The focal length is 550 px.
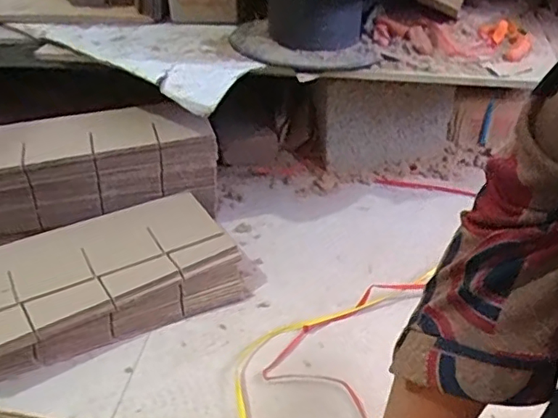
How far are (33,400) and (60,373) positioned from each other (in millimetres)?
48

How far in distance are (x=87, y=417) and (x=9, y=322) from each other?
5.66 inches

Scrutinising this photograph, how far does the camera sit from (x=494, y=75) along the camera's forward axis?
77.7 cm

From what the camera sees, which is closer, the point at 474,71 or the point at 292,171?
the point at 474,71

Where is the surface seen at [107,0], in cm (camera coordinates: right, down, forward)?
(-30.2, -36.9, 103.9)

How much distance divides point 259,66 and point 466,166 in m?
0.445

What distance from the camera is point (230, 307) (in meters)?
0.745

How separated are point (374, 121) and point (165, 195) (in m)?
0.390

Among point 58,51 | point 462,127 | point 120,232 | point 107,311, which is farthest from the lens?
point 462,127

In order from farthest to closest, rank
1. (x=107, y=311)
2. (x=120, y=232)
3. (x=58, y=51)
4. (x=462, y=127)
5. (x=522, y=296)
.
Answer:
(x=462, y=127)
(x=58, y=51)
(x=120, y=232)
(x=107, y=311)
(x=522, y=296)

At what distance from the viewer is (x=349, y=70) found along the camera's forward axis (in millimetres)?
813

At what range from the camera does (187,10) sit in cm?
95.4

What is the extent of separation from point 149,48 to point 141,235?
0.961 feet

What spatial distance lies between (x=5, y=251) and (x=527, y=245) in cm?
68.4

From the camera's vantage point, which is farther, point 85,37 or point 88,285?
point 85,37

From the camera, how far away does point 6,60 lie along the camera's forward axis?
961 millimetres

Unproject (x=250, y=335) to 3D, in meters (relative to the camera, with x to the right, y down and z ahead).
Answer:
(-0.036, 0.164, 0.700)

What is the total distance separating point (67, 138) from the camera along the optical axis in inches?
34.94

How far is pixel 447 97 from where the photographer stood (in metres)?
0.977

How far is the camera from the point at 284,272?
31.77 inches

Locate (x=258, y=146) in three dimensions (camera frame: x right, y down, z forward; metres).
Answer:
(-0.037, -0.116, 1.050)

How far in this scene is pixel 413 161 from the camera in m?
1.009

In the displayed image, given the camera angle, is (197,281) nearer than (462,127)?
Yes
